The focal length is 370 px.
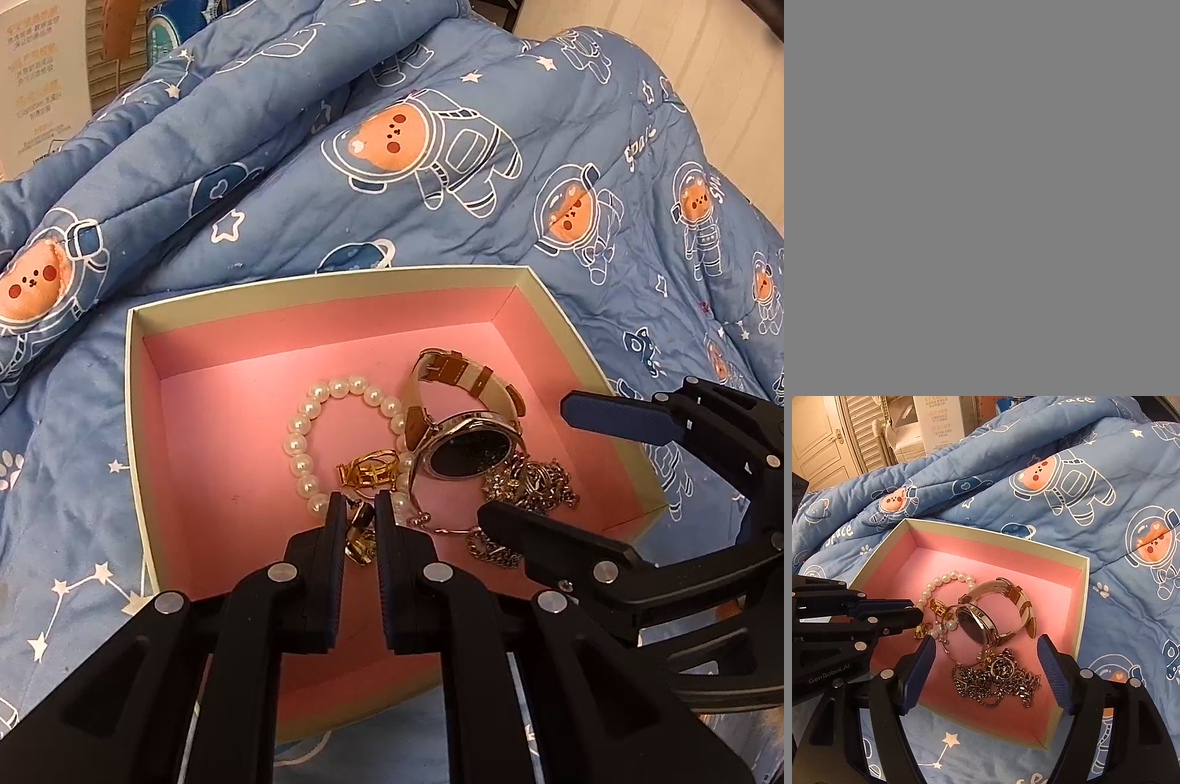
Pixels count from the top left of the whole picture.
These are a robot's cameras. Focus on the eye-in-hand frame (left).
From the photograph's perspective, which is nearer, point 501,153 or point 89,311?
point 89,311

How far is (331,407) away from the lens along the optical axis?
0.546 feet

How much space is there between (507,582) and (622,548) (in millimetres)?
81

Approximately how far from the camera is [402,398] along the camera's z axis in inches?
6.76

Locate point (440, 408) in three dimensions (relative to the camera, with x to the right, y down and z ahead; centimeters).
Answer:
(2.4, 0.8, 18.3)

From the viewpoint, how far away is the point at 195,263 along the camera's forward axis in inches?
6.82

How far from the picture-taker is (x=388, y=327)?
0.191 m

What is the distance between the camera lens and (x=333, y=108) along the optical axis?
0.661 feet

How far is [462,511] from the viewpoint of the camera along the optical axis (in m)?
0.158

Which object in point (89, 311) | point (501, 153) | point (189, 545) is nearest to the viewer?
point (189, 545)

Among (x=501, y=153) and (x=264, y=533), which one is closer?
(x=264, y=533)

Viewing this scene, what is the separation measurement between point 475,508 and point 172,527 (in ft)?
0.414

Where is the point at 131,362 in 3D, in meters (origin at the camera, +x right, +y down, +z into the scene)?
(-0.085, -0.011, 0.100)

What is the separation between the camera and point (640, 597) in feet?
0.213

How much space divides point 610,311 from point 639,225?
0.097m

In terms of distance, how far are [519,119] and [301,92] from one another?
12.5cm

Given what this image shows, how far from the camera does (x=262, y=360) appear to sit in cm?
16.8

